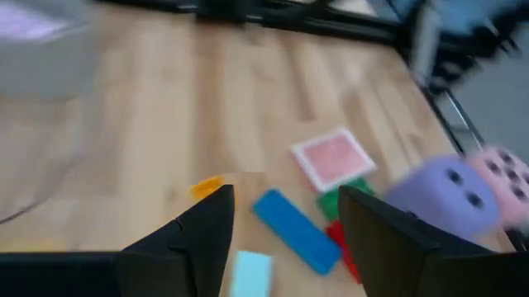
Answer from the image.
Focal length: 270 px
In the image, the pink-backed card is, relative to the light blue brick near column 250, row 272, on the right.
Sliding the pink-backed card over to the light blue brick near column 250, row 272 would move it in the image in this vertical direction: down.
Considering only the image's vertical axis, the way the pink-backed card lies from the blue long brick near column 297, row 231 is up.
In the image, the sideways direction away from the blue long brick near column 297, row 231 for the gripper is left.
